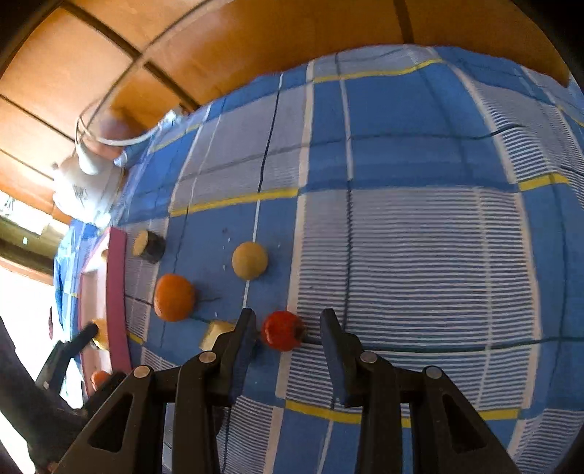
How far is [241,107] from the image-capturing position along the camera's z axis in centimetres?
24.5

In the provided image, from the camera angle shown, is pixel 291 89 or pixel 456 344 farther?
pixel 291 89

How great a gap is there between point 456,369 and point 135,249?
30.4 centimetres

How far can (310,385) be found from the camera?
4.87 inches

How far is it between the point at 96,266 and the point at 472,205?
1.734 feet

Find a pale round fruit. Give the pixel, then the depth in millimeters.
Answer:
(250,260), 150 millimeters

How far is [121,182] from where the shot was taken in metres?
0.36

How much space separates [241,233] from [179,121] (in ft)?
1.05

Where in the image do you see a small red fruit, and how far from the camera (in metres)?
(283, 331), 0.122 metres

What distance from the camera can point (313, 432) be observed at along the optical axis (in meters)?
0.11

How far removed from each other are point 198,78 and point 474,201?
0.41 meters

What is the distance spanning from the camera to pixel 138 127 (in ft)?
1.19

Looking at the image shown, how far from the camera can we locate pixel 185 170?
0.25 m

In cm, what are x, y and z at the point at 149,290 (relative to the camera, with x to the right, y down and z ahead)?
(-15.8, 4.1, 22.1)

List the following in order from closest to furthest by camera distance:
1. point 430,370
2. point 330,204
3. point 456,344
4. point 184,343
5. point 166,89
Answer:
point 430,370, point 456,344, point 330,204, point 184,343, point 166,89

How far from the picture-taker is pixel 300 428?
0.378 ft

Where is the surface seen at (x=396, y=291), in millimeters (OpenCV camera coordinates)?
(64, 22, 120)

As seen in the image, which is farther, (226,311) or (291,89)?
(291,89)

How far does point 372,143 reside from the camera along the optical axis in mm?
152
